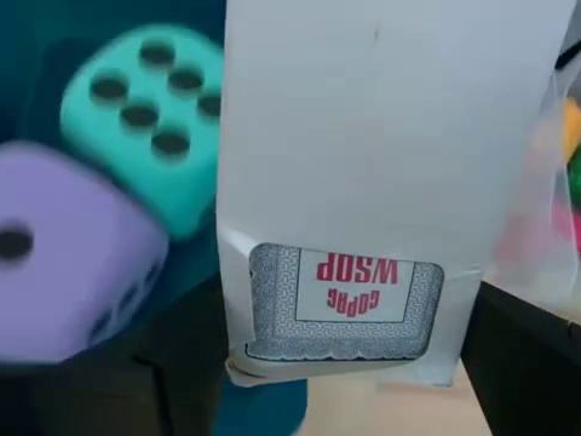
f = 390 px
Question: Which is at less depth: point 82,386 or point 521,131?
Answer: point 82,386

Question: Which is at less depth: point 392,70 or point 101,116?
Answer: point 392,70

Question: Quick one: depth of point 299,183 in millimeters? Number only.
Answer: 71

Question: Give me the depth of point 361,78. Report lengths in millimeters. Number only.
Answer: 64

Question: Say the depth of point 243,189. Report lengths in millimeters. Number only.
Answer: 73

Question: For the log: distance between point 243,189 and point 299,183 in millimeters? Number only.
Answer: 10

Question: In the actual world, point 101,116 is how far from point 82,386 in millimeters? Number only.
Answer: 161

